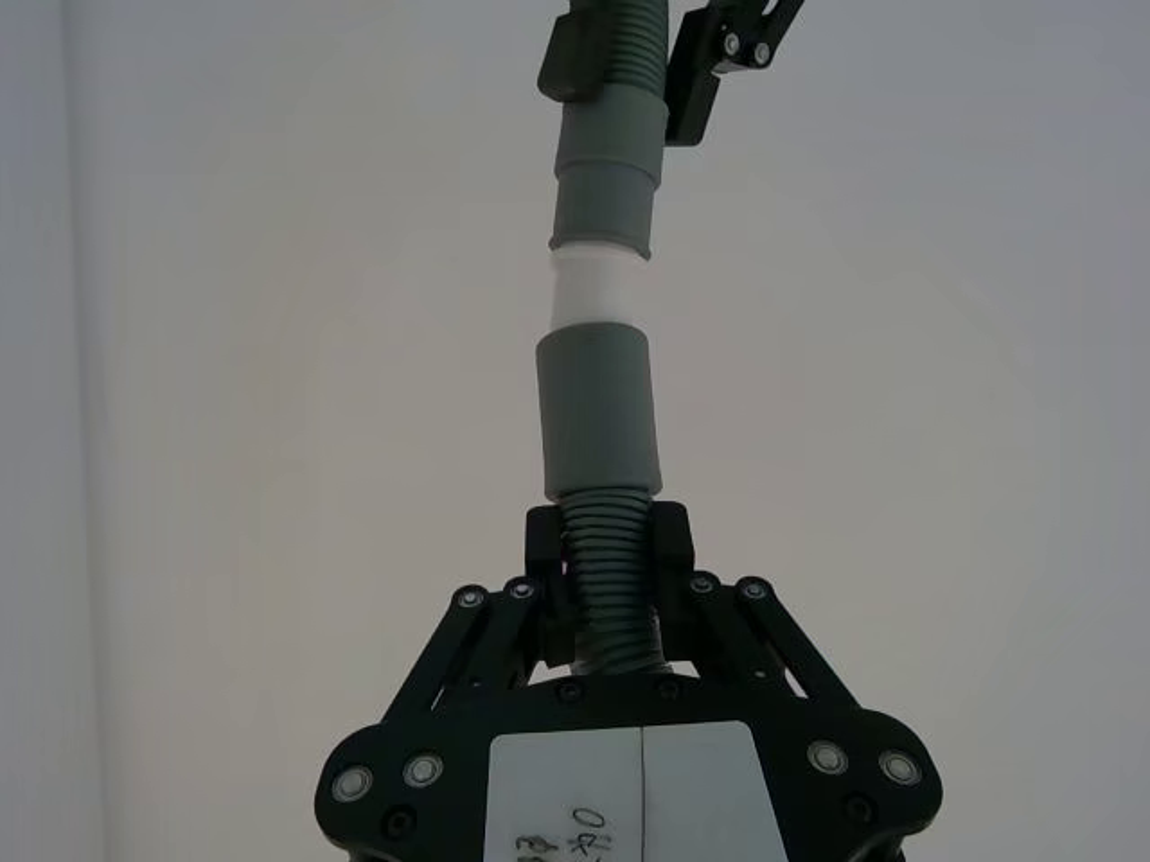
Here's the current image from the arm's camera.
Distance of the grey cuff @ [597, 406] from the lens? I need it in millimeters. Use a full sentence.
In camera coordinates, the grey cuff @ [597, 406] has a depth of 165 millimeters.

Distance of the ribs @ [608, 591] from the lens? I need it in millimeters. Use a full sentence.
In camera coordinates, the ribs @ [608, 591] has a depth of 158 millimeters.

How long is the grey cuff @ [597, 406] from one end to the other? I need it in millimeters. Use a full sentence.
Judging from the image, the grey cuff @ [597, 406] is about 39 millimeters long.

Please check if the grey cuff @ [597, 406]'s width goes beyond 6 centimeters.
No

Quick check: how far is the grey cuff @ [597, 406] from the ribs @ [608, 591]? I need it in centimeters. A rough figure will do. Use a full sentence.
The vector from the grey cuff @ [597, 406] to the ribs @ [608, 591] has a length of 4 centimeters.

